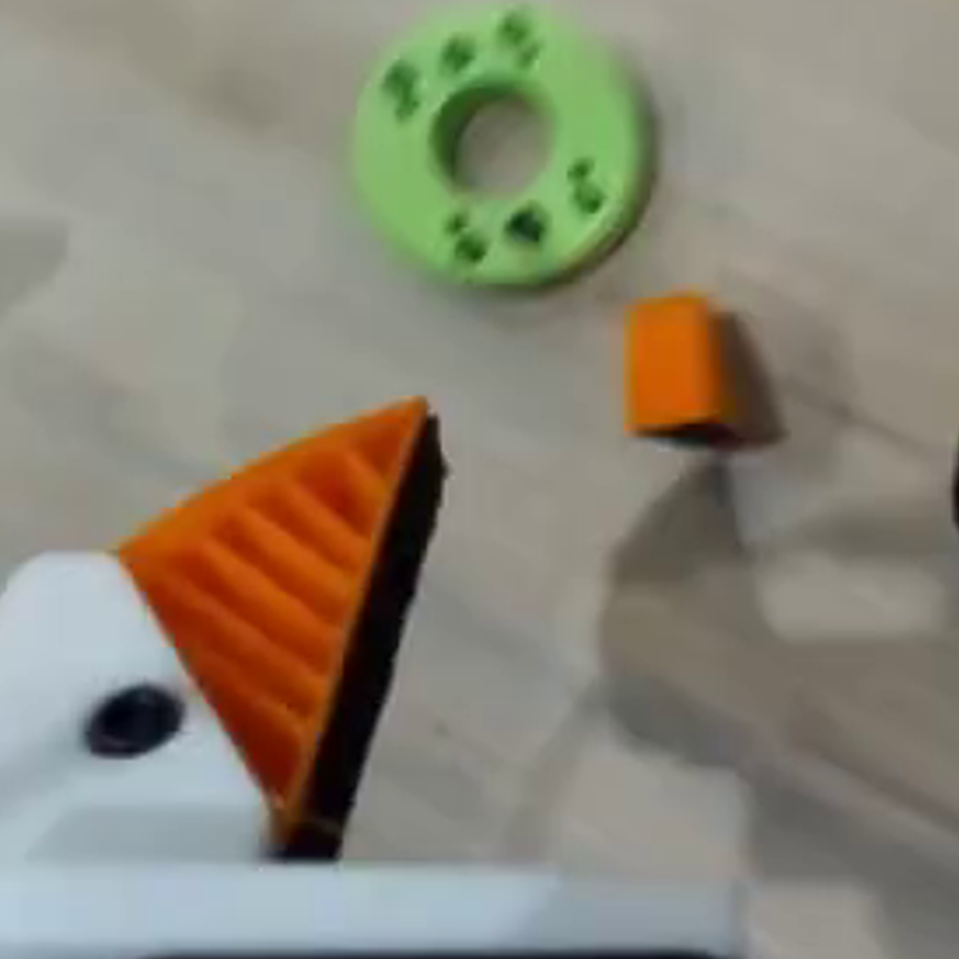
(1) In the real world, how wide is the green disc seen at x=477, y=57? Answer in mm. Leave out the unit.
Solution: 88
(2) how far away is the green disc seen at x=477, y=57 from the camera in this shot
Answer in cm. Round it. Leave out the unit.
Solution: 38
